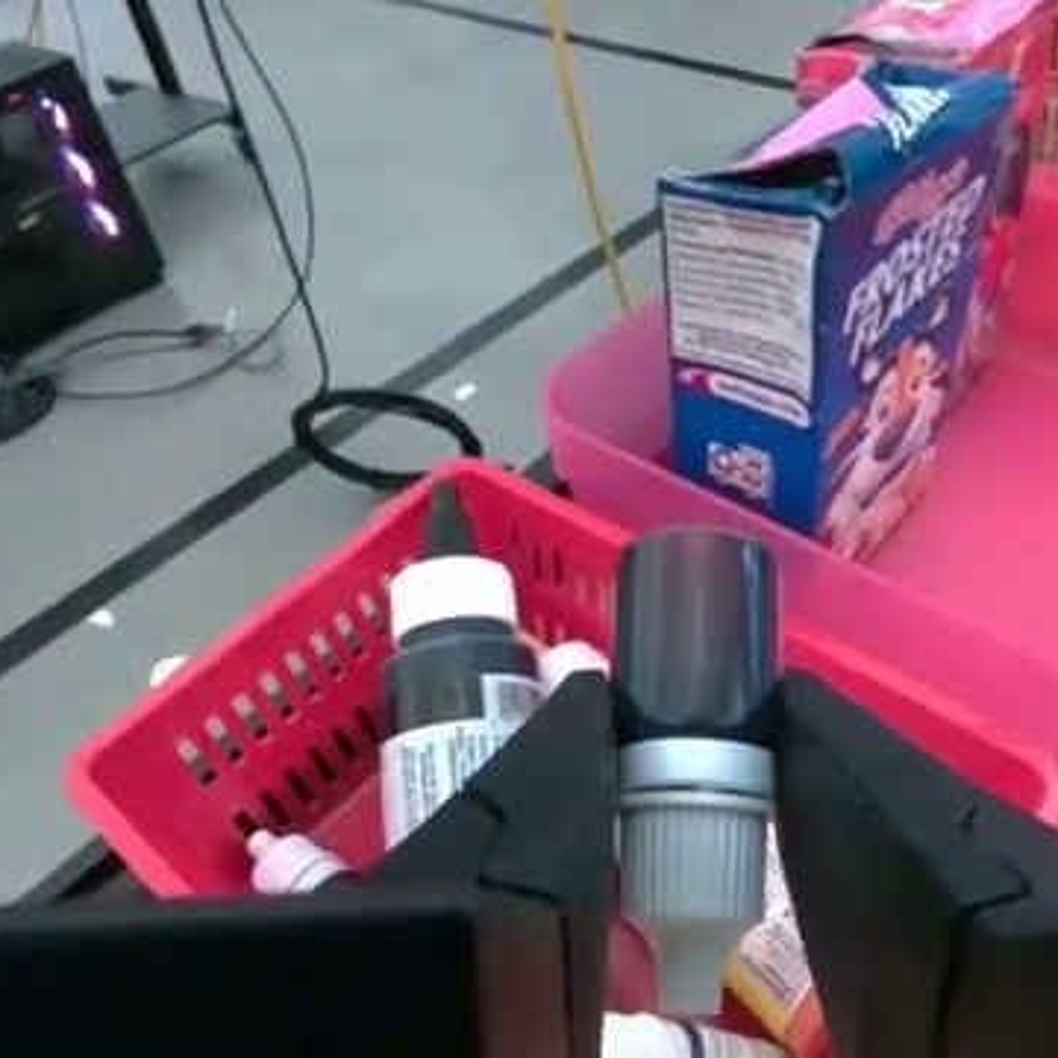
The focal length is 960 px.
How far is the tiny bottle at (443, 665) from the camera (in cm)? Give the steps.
True span: about 3.1 cm
Edge pixels: (386, 665), (536, 665)
Span in pixels = 536 - 386 = 150 px
Depth = focal length * true span / span in pixels = 960 * 3.1 / 150 = 19.8 cm
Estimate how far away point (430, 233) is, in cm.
217.5
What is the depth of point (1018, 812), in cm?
7.1
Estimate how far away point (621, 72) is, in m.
2.784
